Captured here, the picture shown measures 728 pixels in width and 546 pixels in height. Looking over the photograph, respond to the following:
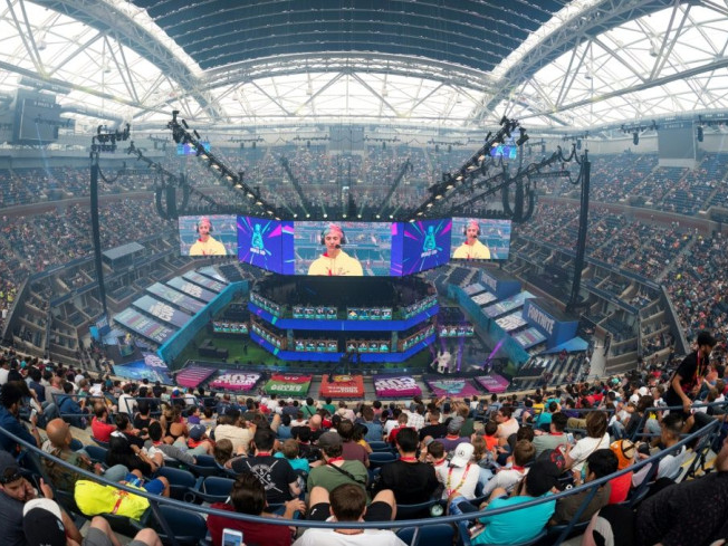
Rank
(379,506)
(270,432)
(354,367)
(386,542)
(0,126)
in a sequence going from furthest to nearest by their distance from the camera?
(0,126) → (354,367) → (270,432) → (379,506) → (386,542)

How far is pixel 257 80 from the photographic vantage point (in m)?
44.5

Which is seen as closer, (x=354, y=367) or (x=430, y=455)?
(x=430, y=455)

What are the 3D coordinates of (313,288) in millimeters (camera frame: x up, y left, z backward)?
(-1044, 3424, -30753)

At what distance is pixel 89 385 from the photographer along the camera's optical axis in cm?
1294

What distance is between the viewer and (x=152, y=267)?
39774 mm

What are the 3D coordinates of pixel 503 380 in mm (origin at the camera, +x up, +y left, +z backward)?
(-5502, -7111, -23969)

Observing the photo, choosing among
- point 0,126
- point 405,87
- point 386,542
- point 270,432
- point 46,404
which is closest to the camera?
point 386,542

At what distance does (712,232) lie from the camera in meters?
31.1

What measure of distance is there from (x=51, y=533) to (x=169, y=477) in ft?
7.32

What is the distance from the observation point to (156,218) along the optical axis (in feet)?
150

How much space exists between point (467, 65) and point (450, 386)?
2829cm

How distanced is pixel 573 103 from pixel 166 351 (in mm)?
34778

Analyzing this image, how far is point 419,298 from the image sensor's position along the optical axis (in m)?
29.6

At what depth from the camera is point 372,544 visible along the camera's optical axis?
319 cm

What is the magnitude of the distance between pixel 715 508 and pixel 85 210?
44.4 metres

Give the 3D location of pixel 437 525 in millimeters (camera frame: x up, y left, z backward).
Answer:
(-2188, -630, -4026)

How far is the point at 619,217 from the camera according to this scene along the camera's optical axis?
40.7 metres

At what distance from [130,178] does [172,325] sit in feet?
89.6

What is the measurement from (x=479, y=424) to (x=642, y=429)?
3.65m

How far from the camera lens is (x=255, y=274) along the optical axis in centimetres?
3986

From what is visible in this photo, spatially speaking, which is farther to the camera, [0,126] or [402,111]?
[402,111]

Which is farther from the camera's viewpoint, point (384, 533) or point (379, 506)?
point (379, 506)
